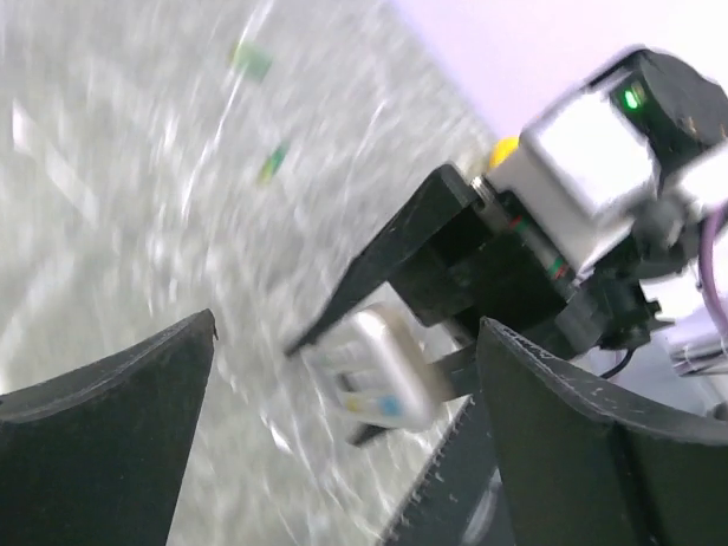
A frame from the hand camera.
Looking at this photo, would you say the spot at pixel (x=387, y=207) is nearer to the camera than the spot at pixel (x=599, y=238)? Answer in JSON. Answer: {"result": false}
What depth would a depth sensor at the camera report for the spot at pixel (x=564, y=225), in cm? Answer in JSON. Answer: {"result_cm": 19.5}
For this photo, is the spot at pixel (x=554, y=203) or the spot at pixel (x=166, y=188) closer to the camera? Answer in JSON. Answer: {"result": "spot at pixel (x=554, y=203)"}
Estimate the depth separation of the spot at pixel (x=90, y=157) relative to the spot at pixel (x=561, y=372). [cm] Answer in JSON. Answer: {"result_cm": 26.2}
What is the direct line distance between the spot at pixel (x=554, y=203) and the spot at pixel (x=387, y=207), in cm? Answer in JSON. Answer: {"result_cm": 34.8}
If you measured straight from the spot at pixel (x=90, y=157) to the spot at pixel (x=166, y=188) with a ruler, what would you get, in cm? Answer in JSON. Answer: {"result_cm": 5.9}
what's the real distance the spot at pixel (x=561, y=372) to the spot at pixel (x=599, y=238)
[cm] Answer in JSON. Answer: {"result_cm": 11.1}
